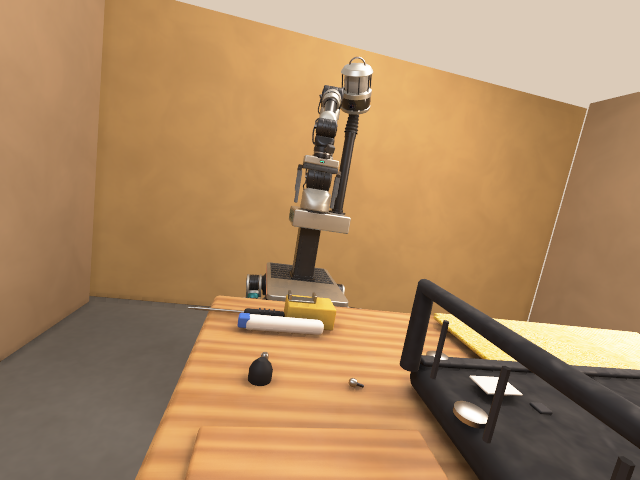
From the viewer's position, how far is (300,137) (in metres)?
2.47

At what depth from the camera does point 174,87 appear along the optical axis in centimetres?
225.7

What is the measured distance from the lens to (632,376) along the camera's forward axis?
707 mm

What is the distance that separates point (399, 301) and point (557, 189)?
1.82 m

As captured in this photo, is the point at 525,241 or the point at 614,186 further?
the point at 525,241

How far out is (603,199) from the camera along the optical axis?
8.227ft

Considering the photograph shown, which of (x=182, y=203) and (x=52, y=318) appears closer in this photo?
(x=52, y=318)

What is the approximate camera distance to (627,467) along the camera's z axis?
0.25 meters

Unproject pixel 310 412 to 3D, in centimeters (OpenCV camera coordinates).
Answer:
(-1.6, 28.6, 52.1)

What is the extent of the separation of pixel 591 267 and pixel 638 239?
1.231 feet

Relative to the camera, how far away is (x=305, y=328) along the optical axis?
2.562ft

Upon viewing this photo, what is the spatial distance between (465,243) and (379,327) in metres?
2.29

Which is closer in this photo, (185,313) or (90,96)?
(90,96)

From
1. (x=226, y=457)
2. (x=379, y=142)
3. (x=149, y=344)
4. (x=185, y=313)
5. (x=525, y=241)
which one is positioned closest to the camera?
(x=226, y=457)

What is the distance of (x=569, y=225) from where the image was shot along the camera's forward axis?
9.037ft

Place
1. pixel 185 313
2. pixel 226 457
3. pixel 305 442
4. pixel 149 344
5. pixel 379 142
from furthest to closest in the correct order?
pixel 379 142 → pixel 185 313 → pixel 149 344 → pixel 305 442 → pixel 226 457

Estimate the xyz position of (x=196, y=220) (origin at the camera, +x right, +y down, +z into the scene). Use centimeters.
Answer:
(-96.4, -15.2, 244.8)

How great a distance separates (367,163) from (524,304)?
2137mm

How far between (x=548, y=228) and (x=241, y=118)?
9.712ft

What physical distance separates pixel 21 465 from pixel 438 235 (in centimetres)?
283.8

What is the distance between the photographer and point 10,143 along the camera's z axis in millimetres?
1432

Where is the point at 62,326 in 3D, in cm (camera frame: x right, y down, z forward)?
(-159.8, 53.7, 194.7)

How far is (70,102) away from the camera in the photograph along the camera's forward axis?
181.0 cm
